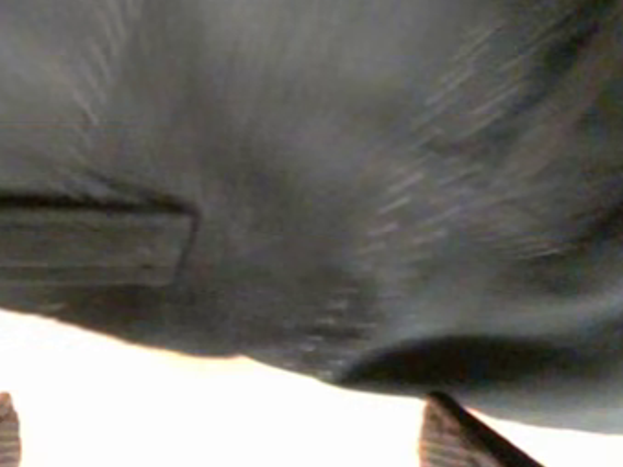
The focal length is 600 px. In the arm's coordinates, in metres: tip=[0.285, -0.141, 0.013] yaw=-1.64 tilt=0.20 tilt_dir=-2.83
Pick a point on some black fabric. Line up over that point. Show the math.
Black fabric: at (364, 129)
Where the gripper would land: (211, 300)
Error right in the image ~ 0.027 m
Error up in the image ~ 0.036 m
Image right, in the arm's axes = (cos(yaw), sin(yaw)) = (cos(-1.64), sin(-1.64)) = (-0.069, -0.998)
Image up, in the arm's axes = (-sin(yaw), cos(yaw)) = (0.998, -0.069)
Move = error right * image right + error up * image up = 0.027 * (-0.069, -0.998) + 0.036 * (0.998, -0.069) = (0.034, -0.029) m
Goal = tip + move = (0.285, -0.141) + (0.034, -0.029) = (0.319, -0.170) m
Length of the move = sqrt(0.034**2 + (-0.029)**2) = 0.045 m
Already lined up (within 0.02 m)? 0.045 >= 0.02, so no
